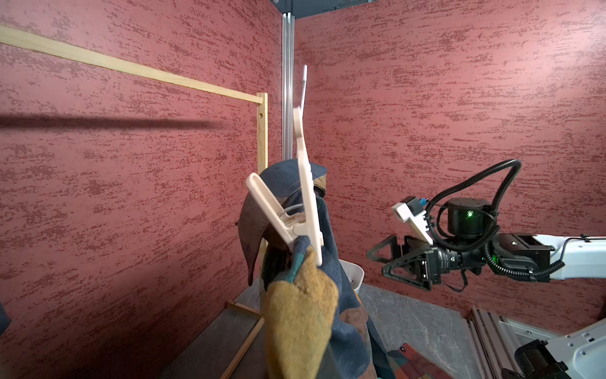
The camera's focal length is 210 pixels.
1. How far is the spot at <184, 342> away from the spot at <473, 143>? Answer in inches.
About 39 in apart.
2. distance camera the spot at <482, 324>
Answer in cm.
Close to 67 cm.
